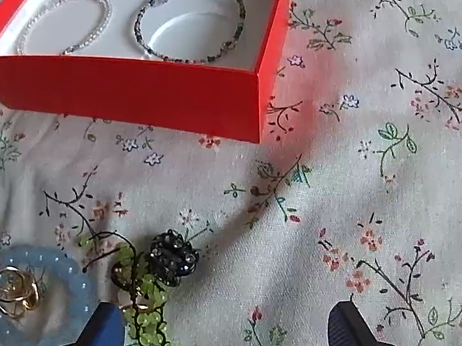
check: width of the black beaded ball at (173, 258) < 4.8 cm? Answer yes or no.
yes

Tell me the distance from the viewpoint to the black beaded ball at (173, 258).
17.4 cm

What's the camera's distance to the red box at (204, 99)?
17.3 cm

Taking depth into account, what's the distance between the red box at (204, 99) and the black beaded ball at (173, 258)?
7.5 cm

